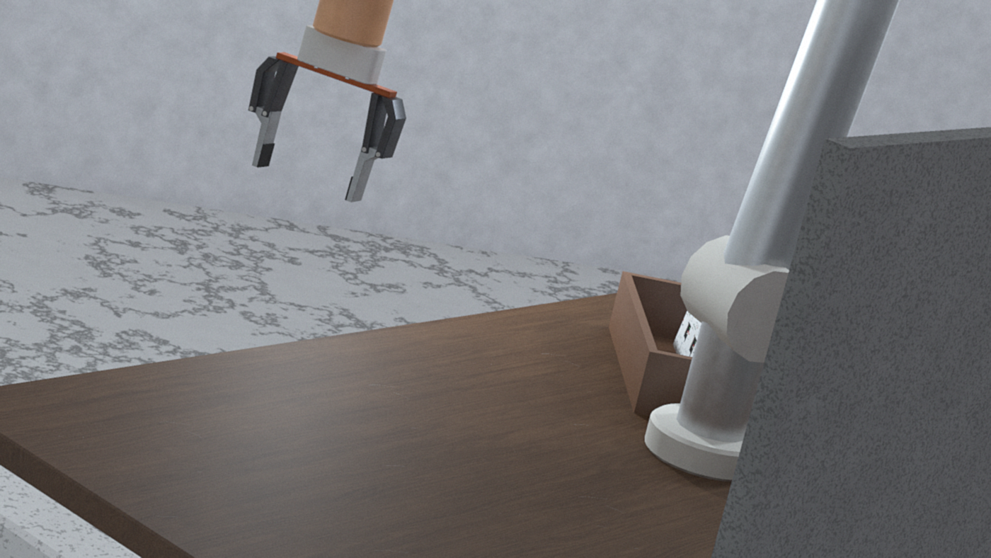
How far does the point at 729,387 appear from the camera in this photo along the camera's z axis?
2321mm

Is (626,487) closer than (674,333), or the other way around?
(626,487)

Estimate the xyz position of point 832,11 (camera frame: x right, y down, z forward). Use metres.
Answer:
(0.341, -0.271, 2.227)

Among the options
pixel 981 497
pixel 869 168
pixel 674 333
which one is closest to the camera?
pixel 869 168

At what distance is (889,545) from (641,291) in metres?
1.076

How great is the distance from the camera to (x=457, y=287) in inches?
221.58

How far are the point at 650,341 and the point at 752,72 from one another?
11.873 ft

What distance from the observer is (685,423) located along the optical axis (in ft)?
7.718

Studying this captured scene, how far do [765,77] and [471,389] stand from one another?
3.737 metres

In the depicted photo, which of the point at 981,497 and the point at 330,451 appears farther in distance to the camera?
the point at 330,451

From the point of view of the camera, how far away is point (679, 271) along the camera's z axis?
615.9 centimetres

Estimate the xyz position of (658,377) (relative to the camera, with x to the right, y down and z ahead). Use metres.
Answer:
(0.183, 0.110, 2.458)

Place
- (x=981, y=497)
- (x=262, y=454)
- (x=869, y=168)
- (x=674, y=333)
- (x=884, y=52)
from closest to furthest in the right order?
1. (x=869, y=168)
2. (x=981, y=497)
3. (x=262, y=454)
4. (x=674, y=333)
5. (x=884, y=52)

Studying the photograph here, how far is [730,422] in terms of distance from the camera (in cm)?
233.4

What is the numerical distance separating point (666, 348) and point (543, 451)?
0.458m

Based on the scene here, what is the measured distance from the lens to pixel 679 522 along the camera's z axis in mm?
2190

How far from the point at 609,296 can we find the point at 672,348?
190mm

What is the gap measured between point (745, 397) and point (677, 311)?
0.423 metres

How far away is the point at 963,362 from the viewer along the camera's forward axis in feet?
5.458

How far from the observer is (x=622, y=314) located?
8.767 ft

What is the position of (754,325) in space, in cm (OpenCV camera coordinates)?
(26.9, 4.8, 228.1)

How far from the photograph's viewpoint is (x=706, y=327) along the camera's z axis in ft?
7.633
